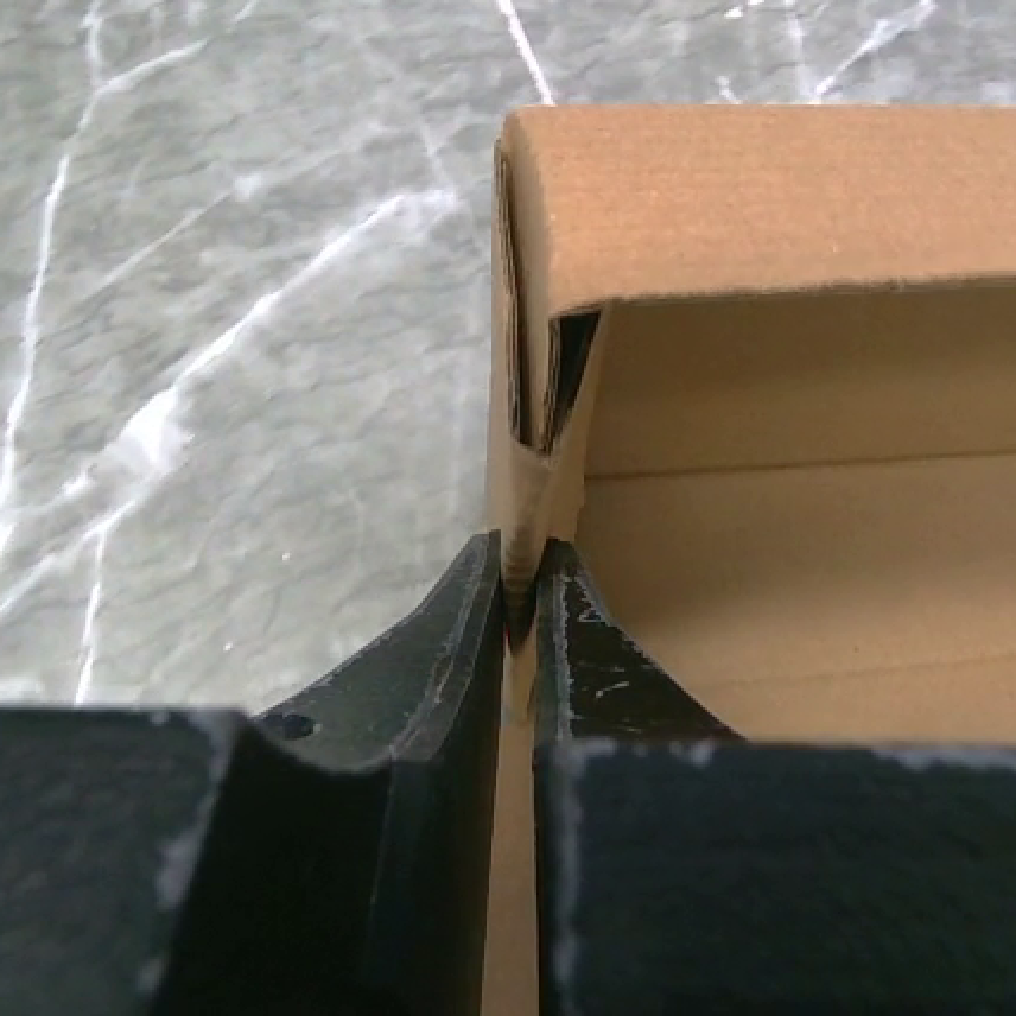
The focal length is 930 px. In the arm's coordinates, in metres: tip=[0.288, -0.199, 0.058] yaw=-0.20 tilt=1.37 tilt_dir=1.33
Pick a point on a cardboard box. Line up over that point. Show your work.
Cardboard box: pixel (917, 416)
Where the gripper would land: (527, 562)
Error right in the image ≈ 0.089 m
Error up in the image ≈ 0.051 m
Image right, in the arm's axes = (cos(yaw), sin(yaw)) = (cos(-0.20), sin(-0.20)) = (0.980, -0.199)
Image up, in the arm's axes = (-sin(yaw), cos(yaw)) = (0.199, 0.980)
Move = error right × image right + error up × image up = 0.089 × (0.980, -0.199) + 0.051 × (0.199, 0.980) = (0.097, 0.032) m
Goal = tip + move = (0.288, -0.199) + (0.097, 0.032) = (0.385, -0.167) m
Distance to move = √(0.097² + 0.032²) = 0.102 m
Already lined up (within 0.02 m)? 0.102 ≥ 0.02, so no
